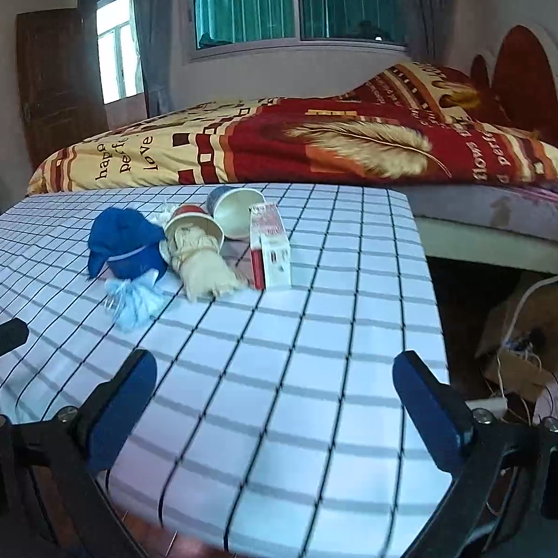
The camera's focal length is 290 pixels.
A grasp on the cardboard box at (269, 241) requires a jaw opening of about 3.7 cm.
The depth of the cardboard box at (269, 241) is 27.2 cm.
